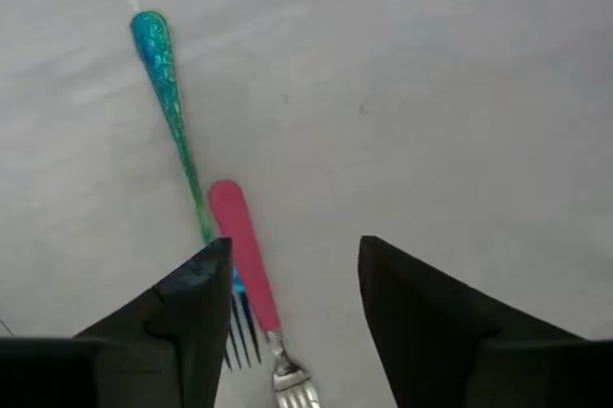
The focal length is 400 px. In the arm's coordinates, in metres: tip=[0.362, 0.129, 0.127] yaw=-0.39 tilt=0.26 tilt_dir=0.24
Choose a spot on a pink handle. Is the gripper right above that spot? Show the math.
Pink handle: pixel (227, 201)
Where the gripper would land: (226, 182)
Gap right in the picture ~ 0.000 m
Gap up in the picture ~ -0.011 m
Picture right, in the arm's axes = (cos(yaw), sin(yaw)) = (cos(-0.39), sin(-0.39)) = (0.925, -0.380)
Picture up, in the arm's axes = (-sin(yaw), cos(yaw)) = (0.380, 0.925)
Move = gap right * picture right + gap up * picture up = 0.000 * (0.925, -0.380) + (-0.011) * (0.380, 0.925) = (-0.004, -0.010) m
New position = tip + move = (0.362, 0.129) + (-0.004, -0.010) = (0.358, 0.119) m
Distance to move = sqrt((-0.004)**2 + (-0.010)**2) = 0.011 m
Lined up (within 0.02 m)? 0.011 < 0.02, so yes
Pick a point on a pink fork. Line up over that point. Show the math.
Pink fork: pixel (293, 387)
Where the gripper would land: (226, 182)
Gap right in the picture ~ 0.043 m
Gap up in the picture ~ -0.142 m
Picture right, in the arm's axes = (cos(yaw), sin(yaw)) = (cos(-0.39), sin(-0.39)) = (0.925, -0.380)
Picture up, in the arm's axes = (-sin(yaw), cos(yaw)) = (0.380, 0.925)
Move = gap right * picture right + gap up * picture up = 0.043 * (0.925, -0.380) + (-0.142) * (0.380, 0.925) = (-0.014, -0.148) m
New position = tip + move = (0.362, 0.129) + (-0.014, -0.148) = (0.348, -0.019) m
Distance to move = sqrt((-0.014)**2 + (-0.148)**2) = 0.149 m
Already lined up (within 0.02 m)? 0.149 >= 0.02, so no
